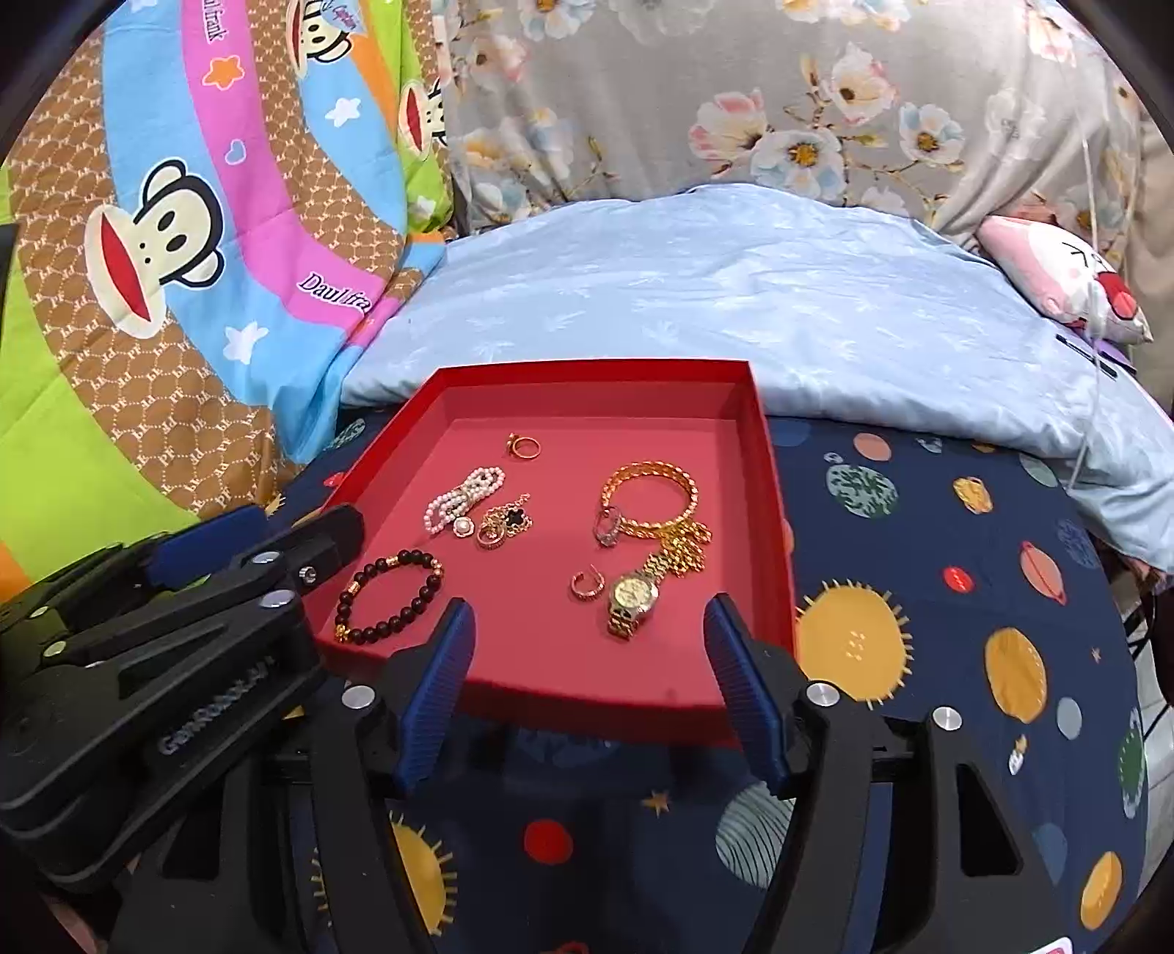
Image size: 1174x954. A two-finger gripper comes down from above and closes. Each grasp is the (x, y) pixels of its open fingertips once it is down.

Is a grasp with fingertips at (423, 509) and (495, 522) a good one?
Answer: Yes

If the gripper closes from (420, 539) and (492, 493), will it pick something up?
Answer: No

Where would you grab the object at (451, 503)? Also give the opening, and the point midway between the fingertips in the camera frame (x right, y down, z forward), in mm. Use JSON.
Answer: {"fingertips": [[431, 496], [507, 508]], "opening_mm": 58, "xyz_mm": [-78, 5, 281]}

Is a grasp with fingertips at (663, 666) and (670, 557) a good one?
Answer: No

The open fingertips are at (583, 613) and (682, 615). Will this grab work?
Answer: Yes

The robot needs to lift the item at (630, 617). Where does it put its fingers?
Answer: [[589, 606], [678, 613]]

